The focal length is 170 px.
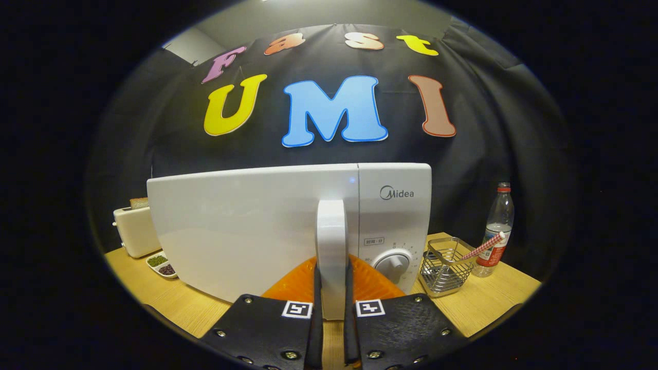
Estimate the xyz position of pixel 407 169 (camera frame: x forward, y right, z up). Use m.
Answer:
(0.133, 0.063, 0.021)

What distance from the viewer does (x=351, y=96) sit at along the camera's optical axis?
1.516 ft

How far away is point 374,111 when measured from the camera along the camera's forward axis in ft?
1.507

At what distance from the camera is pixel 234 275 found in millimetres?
146

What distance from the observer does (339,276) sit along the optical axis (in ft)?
0.365

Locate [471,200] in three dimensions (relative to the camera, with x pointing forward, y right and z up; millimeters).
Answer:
(446, 486, -37)

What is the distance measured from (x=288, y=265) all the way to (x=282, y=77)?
69.5 centimetres

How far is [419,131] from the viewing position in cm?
45.1

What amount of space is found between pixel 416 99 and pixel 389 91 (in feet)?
0.320

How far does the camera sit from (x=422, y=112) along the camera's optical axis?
44.2cm

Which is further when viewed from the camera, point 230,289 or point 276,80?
point 276,80

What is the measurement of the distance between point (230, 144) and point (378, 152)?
516mm

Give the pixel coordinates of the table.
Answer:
(483, 302)

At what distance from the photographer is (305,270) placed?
0.372 ft

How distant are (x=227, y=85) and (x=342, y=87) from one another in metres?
0.533

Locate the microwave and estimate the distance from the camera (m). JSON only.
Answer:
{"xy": [288, 226], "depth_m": 0.138}

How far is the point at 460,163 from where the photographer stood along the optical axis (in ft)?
1.448

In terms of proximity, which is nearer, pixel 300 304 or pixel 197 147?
pixel 300 304
